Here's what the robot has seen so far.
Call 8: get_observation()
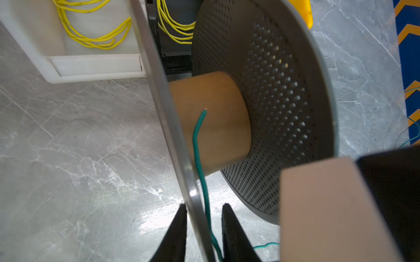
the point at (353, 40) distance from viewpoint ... 15 inches.
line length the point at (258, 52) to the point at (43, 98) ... 10 inches.
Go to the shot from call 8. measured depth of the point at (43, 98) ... 8 inches.
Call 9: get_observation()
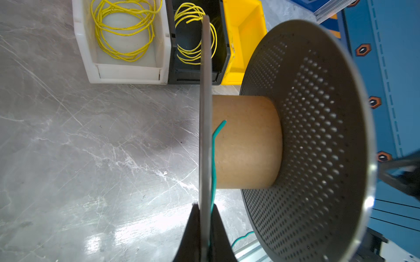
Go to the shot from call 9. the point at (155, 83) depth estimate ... 11 inches.
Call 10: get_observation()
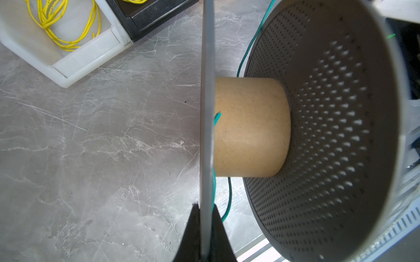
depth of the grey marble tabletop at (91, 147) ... 10 inches.
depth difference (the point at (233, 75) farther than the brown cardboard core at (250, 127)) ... 6 inches.
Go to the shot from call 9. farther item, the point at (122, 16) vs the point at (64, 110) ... The point at (122, 16).
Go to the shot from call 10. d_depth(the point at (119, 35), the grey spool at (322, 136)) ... 5 inches.
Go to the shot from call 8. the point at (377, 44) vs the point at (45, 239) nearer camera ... The point at (45, 239).
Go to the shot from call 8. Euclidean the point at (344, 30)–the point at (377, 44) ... 5 inches.
